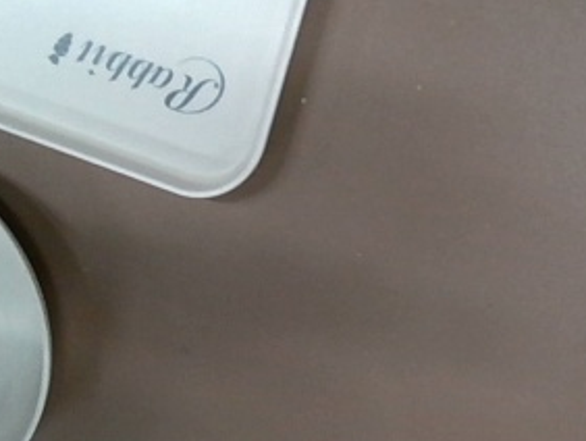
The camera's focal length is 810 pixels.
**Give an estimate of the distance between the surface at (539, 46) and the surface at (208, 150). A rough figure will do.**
16 cm

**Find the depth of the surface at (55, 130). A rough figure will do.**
42 cm

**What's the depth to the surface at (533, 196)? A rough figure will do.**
37 cm

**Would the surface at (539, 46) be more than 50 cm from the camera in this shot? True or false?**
false

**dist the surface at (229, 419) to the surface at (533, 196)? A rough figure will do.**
19 cm

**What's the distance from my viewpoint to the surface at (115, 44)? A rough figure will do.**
41 cm

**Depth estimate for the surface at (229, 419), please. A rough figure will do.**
42 cm

